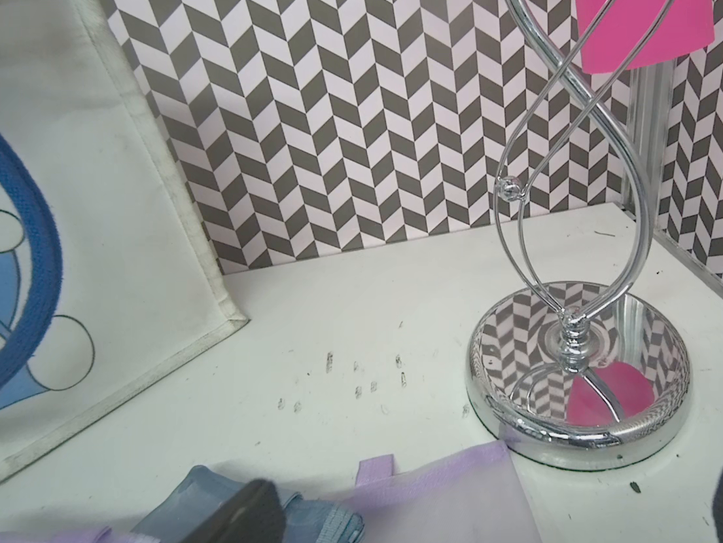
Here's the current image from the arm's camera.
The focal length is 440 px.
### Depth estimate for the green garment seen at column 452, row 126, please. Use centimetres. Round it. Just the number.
not visible

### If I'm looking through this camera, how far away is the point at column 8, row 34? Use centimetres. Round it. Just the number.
29

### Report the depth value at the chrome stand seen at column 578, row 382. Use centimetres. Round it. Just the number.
25

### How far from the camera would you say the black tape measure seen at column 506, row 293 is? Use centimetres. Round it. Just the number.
no black tape measure visible

